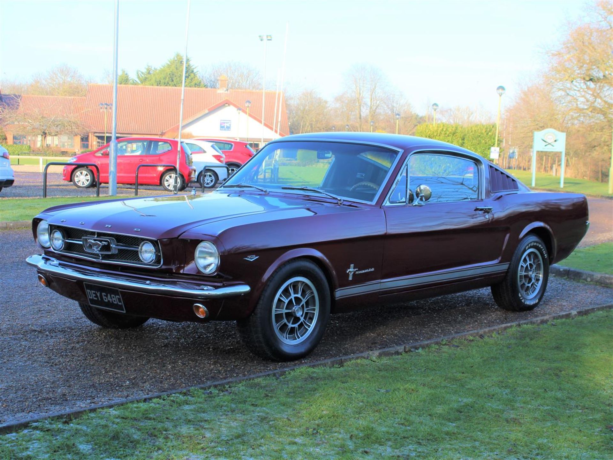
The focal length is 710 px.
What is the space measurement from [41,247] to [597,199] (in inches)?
1073

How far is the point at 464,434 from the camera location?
353 cm

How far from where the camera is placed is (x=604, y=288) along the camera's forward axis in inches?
322

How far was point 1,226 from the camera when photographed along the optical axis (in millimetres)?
11750

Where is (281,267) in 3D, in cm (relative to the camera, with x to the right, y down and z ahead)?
(-16, 25, 467)

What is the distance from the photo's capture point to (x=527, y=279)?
6.97 meters

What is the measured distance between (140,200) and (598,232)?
11.6 m

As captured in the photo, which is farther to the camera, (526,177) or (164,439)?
(526,177)

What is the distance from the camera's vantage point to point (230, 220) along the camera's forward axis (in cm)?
461

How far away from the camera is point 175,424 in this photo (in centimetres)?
353

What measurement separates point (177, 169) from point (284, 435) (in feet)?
60.8

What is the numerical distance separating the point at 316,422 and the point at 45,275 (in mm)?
2468

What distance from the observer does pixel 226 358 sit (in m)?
4.95

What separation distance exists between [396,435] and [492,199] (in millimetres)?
3626

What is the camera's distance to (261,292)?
458cm

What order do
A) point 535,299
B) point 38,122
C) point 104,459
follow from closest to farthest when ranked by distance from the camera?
point 104,459
point 535,299
point 38,122

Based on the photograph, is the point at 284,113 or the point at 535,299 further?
the point at 284,113

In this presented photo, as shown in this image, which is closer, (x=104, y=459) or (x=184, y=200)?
(x=104, y=459)

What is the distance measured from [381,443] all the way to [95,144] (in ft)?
246

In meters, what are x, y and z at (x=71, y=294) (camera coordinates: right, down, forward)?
(-1.63, 0.45, 4.89)

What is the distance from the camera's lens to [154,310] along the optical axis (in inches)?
177

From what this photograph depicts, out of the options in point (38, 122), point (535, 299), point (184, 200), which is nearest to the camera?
point (184, 200)

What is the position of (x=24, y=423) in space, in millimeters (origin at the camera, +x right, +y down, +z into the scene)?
(-1370, 939, 3436)
